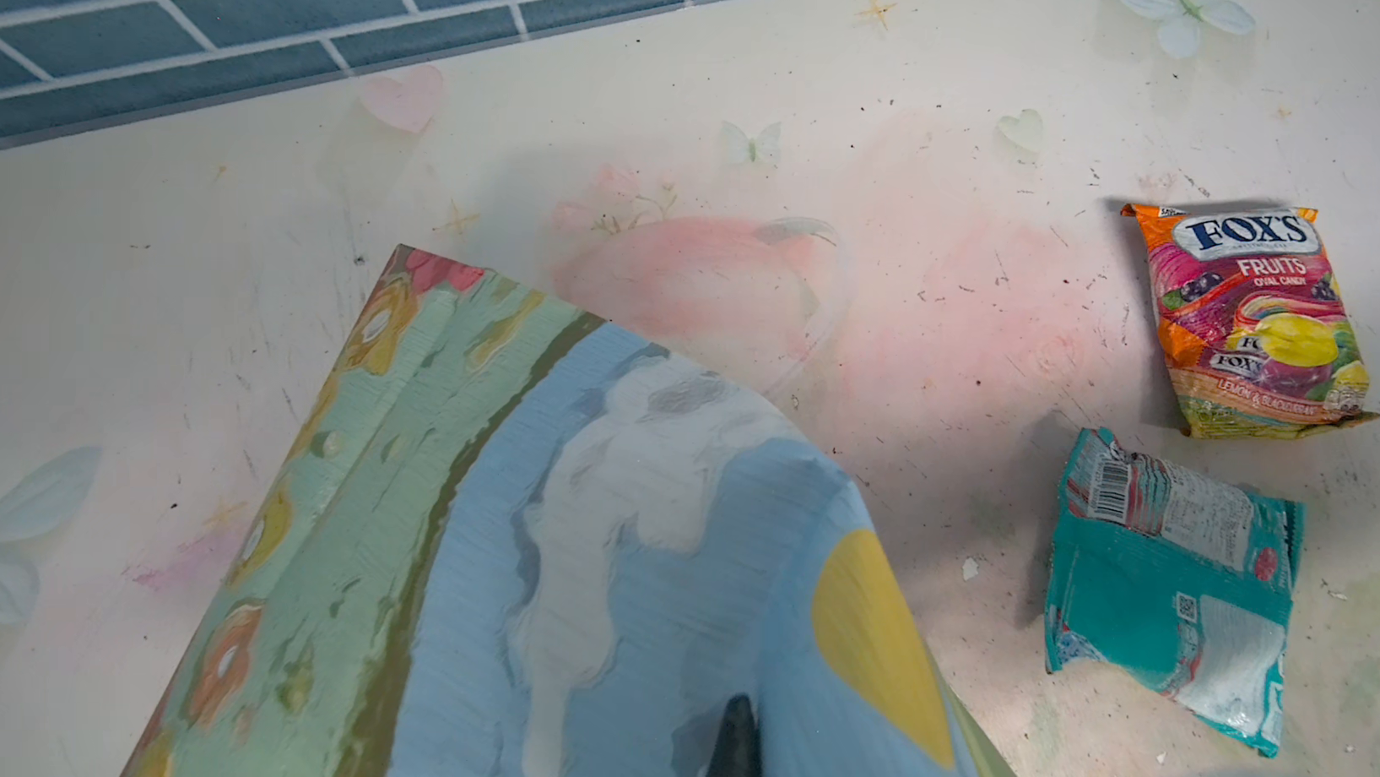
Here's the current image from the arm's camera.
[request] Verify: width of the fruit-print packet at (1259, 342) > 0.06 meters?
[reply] yes
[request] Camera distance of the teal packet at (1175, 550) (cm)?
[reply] 31
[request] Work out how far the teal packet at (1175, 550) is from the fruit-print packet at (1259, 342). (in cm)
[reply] 13
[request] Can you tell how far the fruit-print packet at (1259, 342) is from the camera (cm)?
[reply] 34
